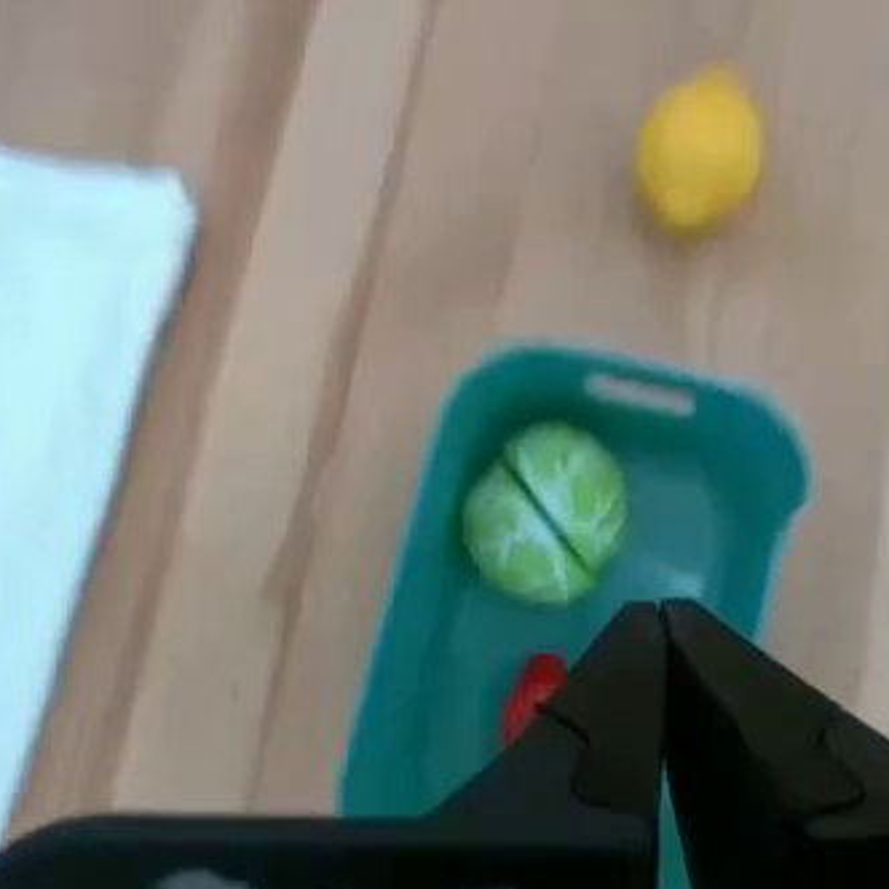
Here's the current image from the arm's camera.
Operator: Before I pick it up, is the yellow lemon at (702, 135) wider than 0.06 m? (Y/N)
Robot: N.
Operator: What's the camera depth reading for the yellow lemon at (702, 135) in metres? Just the number.
Robot: 0.279
